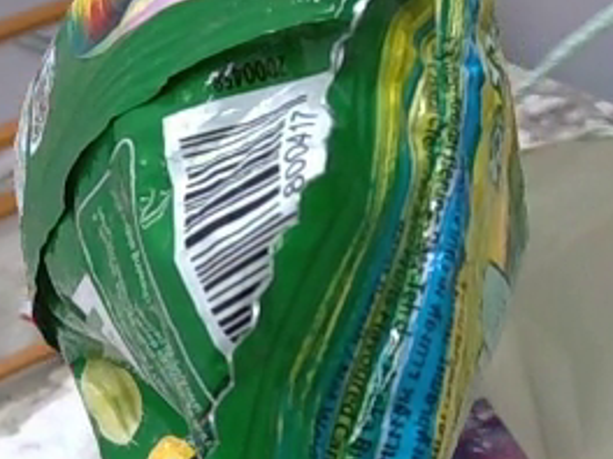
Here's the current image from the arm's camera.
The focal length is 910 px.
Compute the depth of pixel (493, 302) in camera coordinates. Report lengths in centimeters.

10.3

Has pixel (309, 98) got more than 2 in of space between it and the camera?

yes

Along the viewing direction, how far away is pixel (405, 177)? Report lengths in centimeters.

8.3

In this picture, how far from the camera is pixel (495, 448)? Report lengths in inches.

19.8

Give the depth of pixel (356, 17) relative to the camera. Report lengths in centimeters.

8.4

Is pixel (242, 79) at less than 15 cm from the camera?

yes

